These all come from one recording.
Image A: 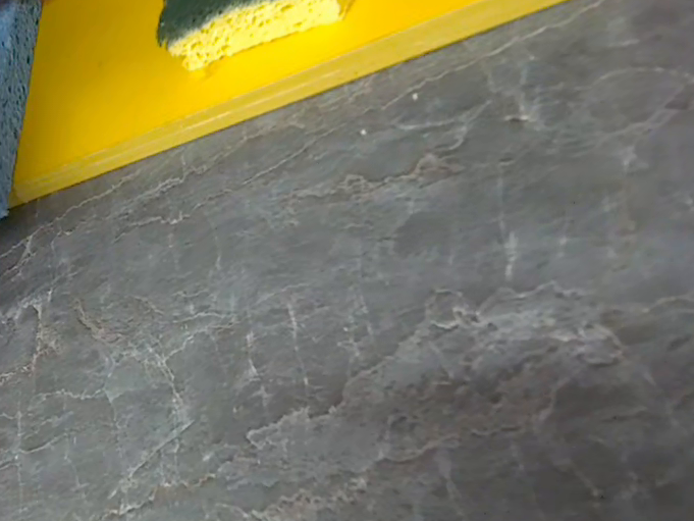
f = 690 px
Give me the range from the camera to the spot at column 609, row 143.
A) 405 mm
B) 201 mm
B

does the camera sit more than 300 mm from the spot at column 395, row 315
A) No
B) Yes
A

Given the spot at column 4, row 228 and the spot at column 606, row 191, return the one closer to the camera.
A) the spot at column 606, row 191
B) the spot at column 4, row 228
A

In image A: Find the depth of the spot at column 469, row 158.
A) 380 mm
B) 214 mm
B

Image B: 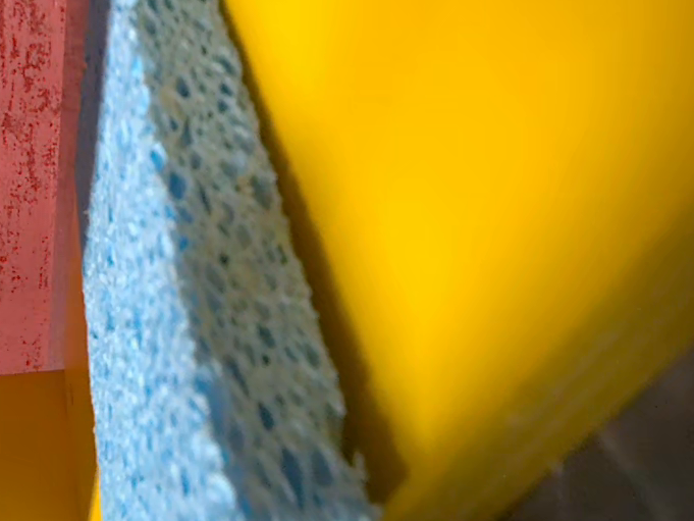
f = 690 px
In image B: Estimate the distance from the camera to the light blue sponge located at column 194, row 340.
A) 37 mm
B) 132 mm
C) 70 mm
C

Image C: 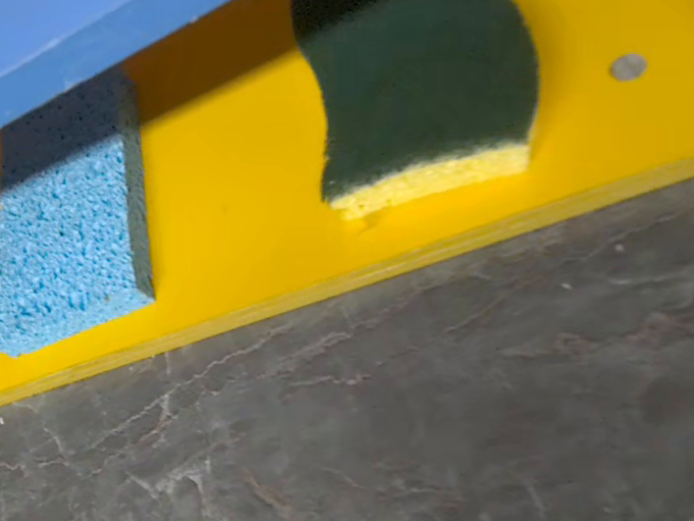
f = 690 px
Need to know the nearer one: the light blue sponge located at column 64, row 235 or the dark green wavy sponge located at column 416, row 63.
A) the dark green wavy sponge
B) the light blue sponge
A

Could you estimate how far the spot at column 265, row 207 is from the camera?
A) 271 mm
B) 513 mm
A

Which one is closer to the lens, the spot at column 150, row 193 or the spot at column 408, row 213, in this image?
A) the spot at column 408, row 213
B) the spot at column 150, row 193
A

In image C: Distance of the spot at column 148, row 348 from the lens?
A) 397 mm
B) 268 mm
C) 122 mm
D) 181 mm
B

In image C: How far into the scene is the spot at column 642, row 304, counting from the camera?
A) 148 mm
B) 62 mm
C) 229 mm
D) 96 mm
C

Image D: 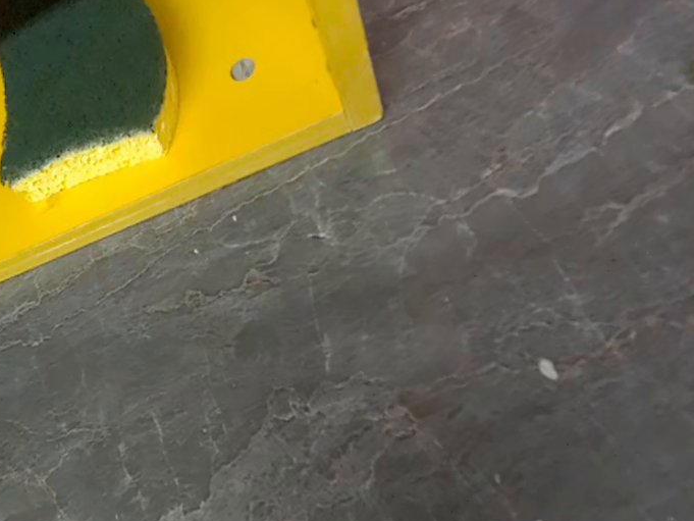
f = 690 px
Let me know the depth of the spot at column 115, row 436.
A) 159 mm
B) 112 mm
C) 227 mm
C

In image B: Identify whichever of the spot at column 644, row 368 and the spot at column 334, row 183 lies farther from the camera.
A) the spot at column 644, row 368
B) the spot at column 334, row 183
B

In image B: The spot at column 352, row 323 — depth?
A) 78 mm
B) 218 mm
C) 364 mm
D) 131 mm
A

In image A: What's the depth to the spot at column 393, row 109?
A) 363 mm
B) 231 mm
B

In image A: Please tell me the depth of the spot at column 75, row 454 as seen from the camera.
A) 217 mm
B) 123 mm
A

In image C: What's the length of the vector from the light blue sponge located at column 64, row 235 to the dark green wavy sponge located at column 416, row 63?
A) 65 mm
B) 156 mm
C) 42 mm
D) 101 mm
B

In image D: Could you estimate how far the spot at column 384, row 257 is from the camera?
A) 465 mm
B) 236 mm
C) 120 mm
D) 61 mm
B

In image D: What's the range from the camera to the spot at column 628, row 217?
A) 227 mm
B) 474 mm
A

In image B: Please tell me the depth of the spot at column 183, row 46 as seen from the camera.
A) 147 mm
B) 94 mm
B

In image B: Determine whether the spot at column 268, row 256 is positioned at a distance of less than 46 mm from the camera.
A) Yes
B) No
B

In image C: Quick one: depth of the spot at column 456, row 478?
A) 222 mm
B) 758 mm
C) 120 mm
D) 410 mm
A

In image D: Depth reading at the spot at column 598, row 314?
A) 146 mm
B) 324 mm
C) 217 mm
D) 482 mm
C

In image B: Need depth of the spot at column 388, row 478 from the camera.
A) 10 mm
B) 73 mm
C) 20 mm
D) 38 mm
B

